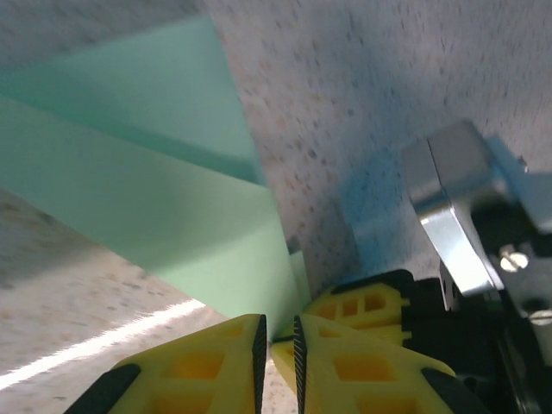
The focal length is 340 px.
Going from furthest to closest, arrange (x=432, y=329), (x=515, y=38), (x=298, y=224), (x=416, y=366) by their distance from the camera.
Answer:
(x=515, y=38) → (x=298, y=224) → (x=432, y=329) → (x=416, y=366)

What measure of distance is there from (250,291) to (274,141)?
0.06 meters

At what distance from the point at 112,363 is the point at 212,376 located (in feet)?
0.22

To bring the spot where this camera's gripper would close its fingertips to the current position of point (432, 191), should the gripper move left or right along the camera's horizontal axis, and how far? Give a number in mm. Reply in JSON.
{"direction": "right", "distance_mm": 39}

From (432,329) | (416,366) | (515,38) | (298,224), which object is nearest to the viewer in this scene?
(416,366)

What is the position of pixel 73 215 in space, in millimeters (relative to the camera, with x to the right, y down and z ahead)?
(-61, 3, 101)

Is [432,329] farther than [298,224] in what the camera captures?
No

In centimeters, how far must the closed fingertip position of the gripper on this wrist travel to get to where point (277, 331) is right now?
7.1

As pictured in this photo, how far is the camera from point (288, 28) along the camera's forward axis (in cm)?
12.8

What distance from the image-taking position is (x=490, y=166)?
3.21 inches

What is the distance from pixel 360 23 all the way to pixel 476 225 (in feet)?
0.36

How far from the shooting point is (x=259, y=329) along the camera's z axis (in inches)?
3.20

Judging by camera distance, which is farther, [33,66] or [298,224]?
[298,224]

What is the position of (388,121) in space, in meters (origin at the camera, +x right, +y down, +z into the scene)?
(0.058, -0.044, 0.171)

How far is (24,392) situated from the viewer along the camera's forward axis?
0.10 meters

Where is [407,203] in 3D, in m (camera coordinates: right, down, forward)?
(0.077, -0.001, 0.197)

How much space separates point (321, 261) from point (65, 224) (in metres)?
0.11

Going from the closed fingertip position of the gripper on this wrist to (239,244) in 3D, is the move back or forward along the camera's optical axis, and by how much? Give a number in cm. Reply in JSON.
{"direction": "forward", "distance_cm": 4.4}

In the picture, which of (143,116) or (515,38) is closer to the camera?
(143,116)

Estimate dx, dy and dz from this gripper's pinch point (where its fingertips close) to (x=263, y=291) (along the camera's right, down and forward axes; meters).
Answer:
(-0.007, 0.003, 0.056)

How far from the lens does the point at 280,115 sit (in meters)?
0.14

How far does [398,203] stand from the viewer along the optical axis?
0.19m

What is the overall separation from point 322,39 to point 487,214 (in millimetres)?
97

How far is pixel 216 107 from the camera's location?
11.9cm

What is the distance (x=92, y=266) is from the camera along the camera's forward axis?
108mm

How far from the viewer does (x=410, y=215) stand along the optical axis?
201mm
